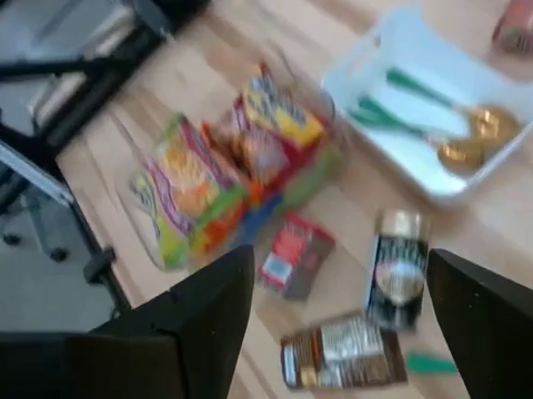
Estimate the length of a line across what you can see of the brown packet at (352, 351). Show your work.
Physical size ≈ 12.4 cm
Edge pixels: (281, 361), (399, 345)
Size in the image = sqrt((399 - 281)^2 + (361 - 345)^2) = 119 px
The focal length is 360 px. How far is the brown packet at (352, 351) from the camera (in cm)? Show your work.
Depth = focal length * physical size / size in the image = 360 * 12.4 / 119 = 37.5 cm
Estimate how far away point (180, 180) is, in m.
0.378
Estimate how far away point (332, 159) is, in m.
0.427
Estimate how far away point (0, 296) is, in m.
1.817
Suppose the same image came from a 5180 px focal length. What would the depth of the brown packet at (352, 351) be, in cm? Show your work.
Depth = focal length * physical size / size in the image = 5180 * 12.4 / 119 = 539.8 cm
